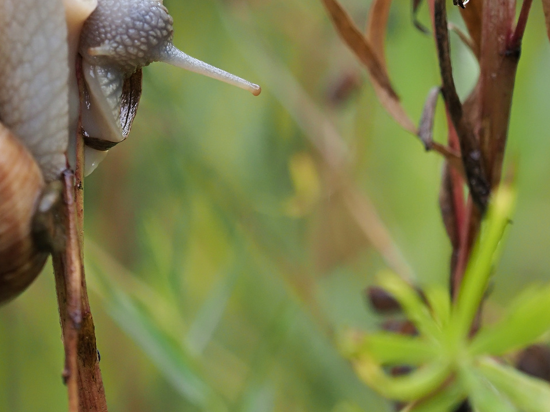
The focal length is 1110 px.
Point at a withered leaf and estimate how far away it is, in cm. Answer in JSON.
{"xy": [343, 15], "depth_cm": 17.3}
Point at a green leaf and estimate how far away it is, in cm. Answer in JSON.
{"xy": [483, 261], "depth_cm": 15.0}
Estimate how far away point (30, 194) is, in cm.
15.5
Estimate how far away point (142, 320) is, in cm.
20.7
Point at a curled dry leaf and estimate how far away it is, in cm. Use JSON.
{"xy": [383, 7], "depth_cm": 18.2}
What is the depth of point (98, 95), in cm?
17.8
